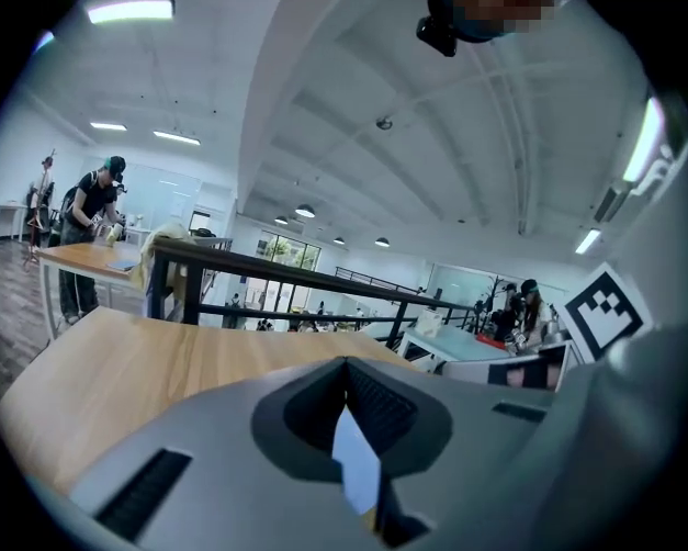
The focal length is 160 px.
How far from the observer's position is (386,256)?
6.50 metres

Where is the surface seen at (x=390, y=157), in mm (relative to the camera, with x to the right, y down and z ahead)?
(981, -2503, 3012)

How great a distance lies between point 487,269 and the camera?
3958 millimetres

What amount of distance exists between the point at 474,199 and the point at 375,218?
3517mm

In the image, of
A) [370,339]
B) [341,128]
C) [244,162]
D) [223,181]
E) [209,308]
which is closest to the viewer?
[209,308]

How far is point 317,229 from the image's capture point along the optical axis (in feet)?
22.89

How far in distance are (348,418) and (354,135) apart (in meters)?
3.78

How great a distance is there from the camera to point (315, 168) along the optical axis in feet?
12.79

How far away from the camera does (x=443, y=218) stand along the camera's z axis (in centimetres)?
467.8

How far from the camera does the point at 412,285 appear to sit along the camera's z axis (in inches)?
229.81

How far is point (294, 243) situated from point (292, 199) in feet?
5.75

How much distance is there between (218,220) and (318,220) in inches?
152.33

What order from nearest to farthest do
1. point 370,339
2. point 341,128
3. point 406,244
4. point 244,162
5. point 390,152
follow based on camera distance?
point 370,339 < point 244,162 < point 341,128 < point 390,152 < point 406,244

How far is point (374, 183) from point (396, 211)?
1.47 m

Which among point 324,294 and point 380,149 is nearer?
point 380,149

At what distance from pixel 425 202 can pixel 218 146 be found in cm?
568.8

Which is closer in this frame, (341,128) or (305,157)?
(341,128)

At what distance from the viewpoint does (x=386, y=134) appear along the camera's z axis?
2.43 meters

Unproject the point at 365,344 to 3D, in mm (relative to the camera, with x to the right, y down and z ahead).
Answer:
(105, 329, 755)

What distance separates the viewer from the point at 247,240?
571.9 cm

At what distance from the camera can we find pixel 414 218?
209.09 inches

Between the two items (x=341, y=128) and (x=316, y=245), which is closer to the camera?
(x=341, y=128)

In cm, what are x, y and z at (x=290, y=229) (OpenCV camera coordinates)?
(-223.2, -190.0, 655.8)
